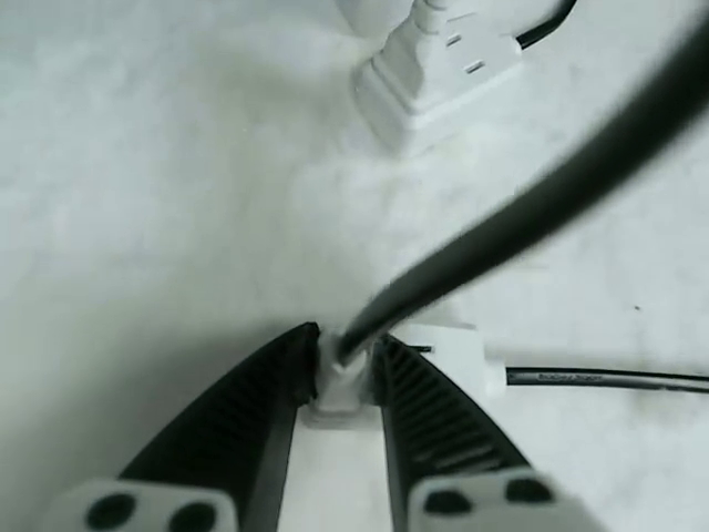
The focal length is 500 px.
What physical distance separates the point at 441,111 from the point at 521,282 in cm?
6.0

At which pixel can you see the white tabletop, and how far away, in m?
(133, 166), 0.151 m

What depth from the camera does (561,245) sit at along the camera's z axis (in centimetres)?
15.9

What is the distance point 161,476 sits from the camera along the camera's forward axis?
0.269 feet

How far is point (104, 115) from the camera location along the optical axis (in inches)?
6.05

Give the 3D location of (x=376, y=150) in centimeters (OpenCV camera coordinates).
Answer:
(0.9, -3.4, 16.0)

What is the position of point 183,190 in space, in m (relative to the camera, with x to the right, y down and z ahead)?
(-0.049, -0.021, 0.151)

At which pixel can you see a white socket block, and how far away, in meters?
[460, 355], 0.137 meters

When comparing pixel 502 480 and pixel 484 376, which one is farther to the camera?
pixel 484 376

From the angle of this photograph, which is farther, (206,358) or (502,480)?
(206,358)

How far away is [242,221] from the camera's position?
151mm

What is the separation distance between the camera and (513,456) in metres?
0.086

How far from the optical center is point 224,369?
5.50 inches

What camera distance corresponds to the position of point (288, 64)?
0.163 metres

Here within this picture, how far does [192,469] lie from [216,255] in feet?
0.244

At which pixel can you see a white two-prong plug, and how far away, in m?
(336, 390), 0.123 m

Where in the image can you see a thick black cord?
[532,211]

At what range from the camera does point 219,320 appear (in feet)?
0.469

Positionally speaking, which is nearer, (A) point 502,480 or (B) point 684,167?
(A) point 502,480

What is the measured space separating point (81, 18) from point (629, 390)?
20.3cm

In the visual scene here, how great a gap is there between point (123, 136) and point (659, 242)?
0.558 feet
